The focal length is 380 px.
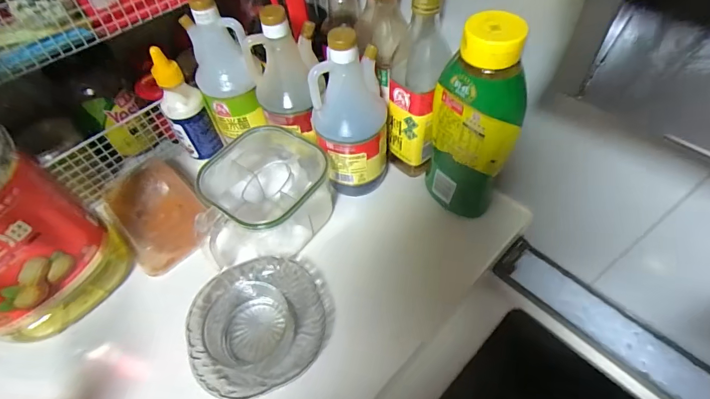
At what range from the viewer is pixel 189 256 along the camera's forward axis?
0.50 m

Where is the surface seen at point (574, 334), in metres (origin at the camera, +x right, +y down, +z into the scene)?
(0.272, 0.167, 0.472)

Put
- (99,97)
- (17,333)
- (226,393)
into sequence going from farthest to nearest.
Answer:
(99,97), (17,333), (226,393)

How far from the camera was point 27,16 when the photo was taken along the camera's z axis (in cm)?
38.4

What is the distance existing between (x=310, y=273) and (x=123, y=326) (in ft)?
0.80

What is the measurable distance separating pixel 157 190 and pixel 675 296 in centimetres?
64.6

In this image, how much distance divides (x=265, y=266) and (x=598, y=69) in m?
0.39

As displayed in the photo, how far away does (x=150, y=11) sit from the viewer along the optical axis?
456 millimetres

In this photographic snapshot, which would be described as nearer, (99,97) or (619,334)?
(619,334)

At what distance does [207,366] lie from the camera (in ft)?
1.34

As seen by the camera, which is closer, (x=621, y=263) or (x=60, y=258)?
(x=60, y=258)

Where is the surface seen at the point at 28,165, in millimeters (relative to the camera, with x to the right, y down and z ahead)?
(-318, -33, 372)

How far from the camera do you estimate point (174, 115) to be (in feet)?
1.64

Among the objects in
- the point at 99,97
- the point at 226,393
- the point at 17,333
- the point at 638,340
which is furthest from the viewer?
the point at 99,97

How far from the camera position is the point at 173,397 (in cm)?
52.2

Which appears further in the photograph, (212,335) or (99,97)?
(99,97)

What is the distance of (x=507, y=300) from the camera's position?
0.49 m

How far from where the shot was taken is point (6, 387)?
24.04 inches

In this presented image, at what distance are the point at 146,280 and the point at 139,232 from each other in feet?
0.20

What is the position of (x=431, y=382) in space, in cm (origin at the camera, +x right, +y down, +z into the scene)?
(9.3, 22.2, 46.2)

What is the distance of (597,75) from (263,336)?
1.297 ft

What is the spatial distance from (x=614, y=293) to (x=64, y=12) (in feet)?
2.33

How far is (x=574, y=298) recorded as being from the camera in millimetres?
500
